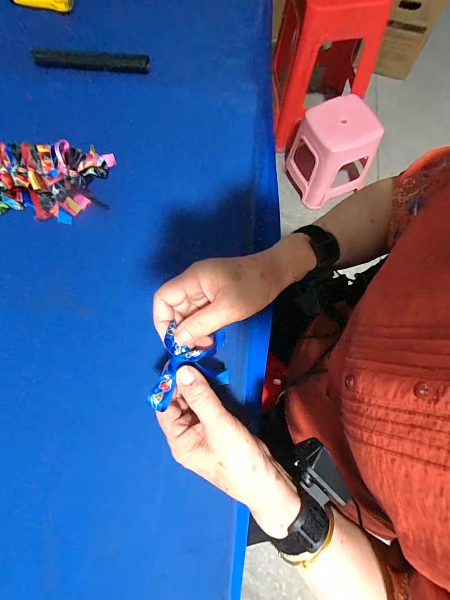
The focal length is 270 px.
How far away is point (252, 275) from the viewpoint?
0.26 metres

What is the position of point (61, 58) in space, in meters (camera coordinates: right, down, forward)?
(-0.301, -0.441, 0.535)

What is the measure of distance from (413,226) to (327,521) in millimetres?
276

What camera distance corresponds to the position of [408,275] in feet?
0.76

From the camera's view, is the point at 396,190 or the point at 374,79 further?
the point at 374,79

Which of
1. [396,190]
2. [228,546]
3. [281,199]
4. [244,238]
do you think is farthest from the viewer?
[281,199]

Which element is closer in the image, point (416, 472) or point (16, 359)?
point (416, 472)

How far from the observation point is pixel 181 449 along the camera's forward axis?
0.23 m

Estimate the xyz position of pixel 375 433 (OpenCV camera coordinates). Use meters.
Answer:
(0.119, 0.107, 0.210)

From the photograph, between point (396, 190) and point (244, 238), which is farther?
point (244, 238)

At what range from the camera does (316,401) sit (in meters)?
0.37

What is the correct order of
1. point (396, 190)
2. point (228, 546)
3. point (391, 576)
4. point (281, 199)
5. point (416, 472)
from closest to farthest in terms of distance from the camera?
point (416, 472)
point (391, 576)
point (396, 190)
point (228, 546)
point (281, 199)

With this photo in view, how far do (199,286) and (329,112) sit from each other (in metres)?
1.16

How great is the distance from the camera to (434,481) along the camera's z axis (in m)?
0.17

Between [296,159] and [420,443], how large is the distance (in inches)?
48.84

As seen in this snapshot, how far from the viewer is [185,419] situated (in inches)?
10.12

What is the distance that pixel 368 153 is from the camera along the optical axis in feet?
3.68

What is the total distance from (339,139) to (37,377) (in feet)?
4.02

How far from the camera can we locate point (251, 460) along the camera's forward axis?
0.721 ft

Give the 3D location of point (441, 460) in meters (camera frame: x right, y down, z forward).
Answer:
(0.143, 0.107, 0.175)

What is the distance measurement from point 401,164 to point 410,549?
1.69 metres

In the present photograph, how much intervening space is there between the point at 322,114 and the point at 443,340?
1164mm

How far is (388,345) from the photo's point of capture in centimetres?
23.1
